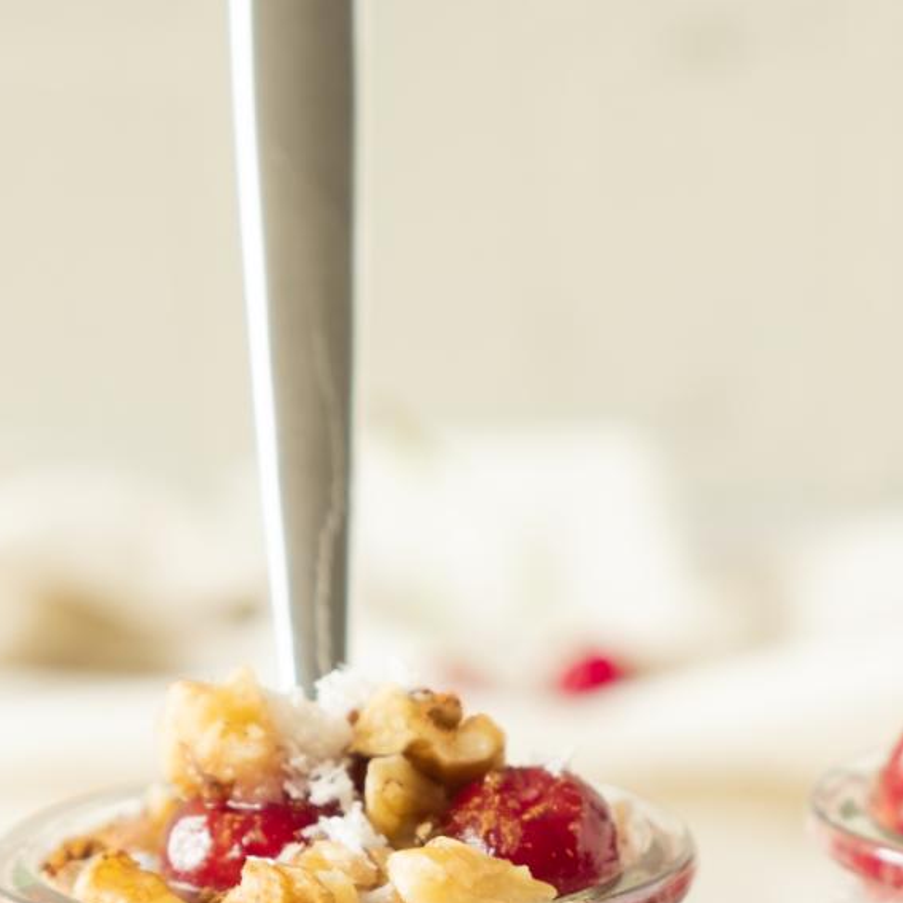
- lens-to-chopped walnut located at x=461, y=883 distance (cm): 35.9
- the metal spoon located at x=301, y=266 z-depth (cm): 41.2
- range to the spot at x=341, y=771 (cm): 37.6
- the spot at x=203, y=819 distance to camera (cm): 37.2
